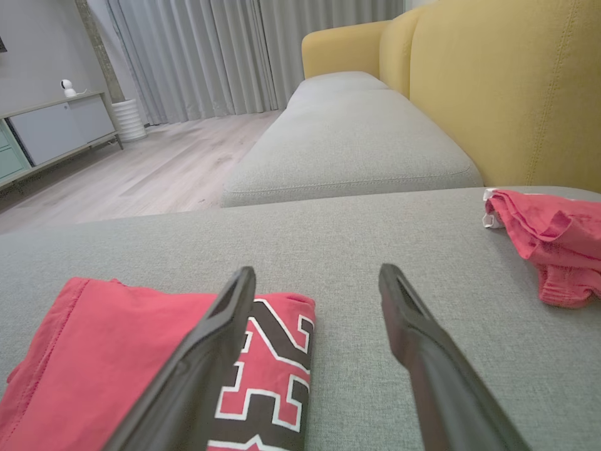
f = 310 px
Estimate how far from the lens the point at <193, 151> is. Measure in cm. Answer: 247.3 centimeters.
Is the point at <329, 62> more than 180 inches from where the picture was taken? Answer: No.
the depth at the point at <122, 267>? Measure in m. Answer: 0.347 meters.
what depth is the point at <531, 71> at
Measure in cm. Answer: 49.2 centimeters.
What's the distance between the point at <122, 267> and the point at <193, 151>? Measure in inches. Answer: 90.7 inches.
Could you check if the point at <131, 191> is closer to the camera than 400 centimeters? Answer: Yes.
